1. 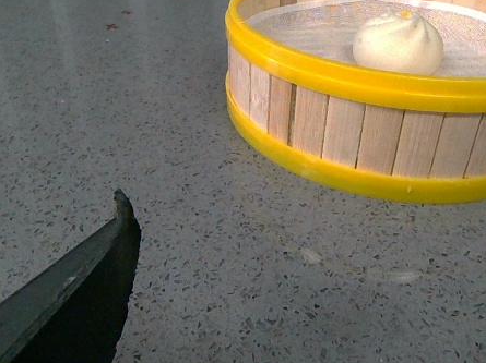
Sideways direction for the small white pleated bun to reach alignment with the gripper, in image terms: left.
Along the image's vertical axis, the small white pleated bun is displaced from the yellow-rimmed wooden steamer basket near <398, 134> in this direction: up.
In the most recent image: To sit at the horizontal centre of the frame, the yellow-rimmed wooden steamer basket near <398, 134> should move left.
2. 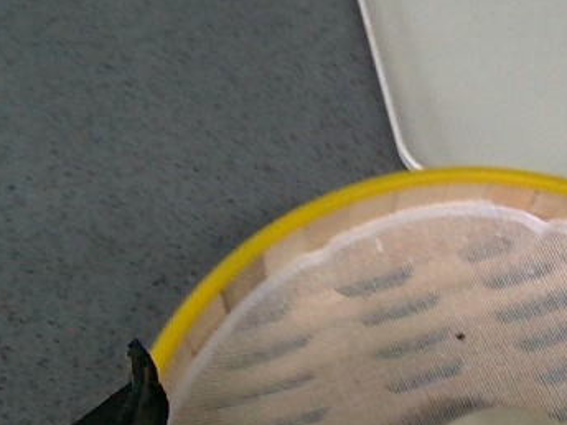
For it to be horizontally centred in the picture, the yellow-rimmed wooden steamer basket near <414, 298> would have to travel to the left.
